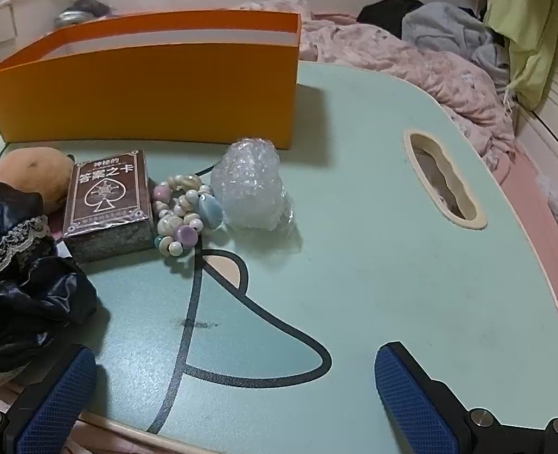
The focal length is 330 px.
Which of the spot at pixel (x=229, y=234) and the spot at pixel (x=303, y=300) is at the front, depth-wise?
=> spot at pixel (x=303, y=300)
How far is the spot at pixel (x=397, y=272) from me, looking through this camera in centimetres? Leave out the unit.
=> 14.6
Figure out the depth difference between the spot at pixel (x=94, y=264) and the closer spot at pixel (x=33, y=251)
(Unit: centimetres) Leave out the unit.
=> 3.6
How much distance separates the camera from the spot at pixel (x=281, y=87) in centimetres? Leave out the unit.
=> 17.6
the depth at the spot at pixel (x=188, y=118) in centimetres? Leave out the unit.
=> 19.3
